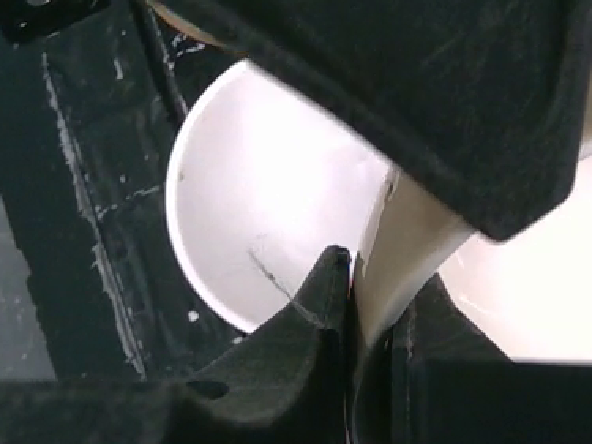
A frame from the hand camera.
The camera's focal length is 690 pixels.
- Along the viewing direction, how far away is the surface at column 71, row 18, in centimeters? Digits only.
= 43
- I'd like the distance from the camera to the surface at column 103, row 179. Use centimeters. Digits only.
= 43
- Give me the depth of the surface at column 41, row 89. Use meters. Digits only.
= 0.44
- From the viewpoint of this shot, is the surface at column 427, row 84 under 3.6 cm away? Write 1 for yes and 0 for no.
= 0
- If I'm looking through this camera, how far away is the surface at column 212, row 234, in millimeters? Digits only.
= 270
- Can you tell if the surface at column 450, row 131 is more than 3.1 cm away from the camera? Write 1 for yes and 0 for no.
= 1
